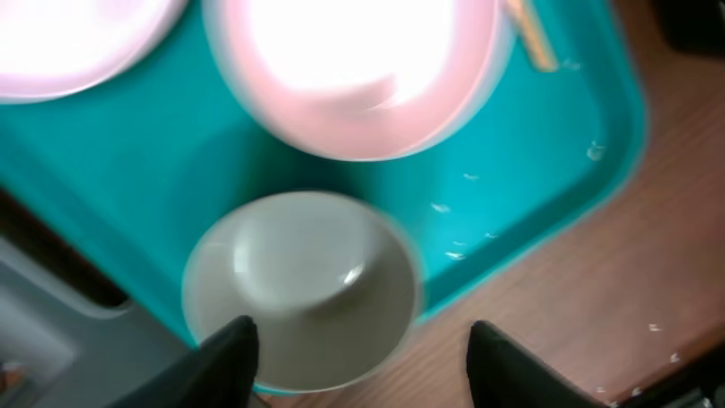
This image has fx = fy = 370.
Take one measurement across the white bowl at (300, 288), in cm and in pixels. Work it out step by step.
Physical span ~ 12.3 cm
Edge pixels: (220, 220), (387, 358)
Span in the image = sqrt((387 - 220)**2 + (358 - 220)**2) = 217 px
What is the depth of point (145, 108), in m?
0.194
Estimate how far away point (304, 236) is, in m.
0.223
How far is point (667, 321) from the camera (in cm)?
28.4
